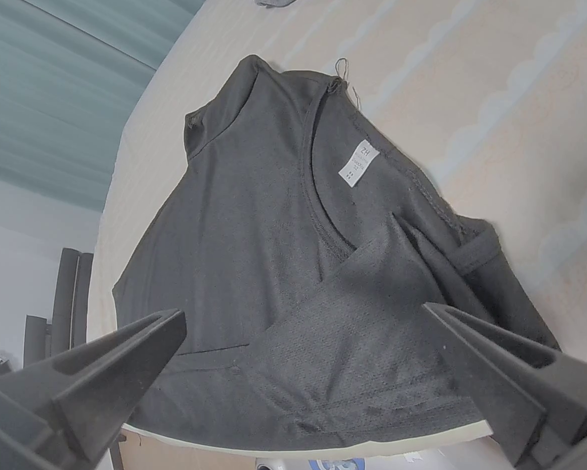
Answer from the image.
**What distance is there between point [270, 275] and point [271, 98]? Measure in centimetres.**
Looks like 18.5 centimetres.

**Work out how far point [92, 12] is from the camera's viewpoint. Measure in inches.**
34.3 inches.

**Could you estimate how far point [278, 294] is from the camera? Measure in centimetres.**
20.2 centimetres or so.

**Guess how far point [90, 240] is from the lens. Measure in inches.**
Looks like 80.5 inches.

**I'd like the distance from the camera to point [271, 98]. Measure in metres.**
Maybe 0.254 metres.

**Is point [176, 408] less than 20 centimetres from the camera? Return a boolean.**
False

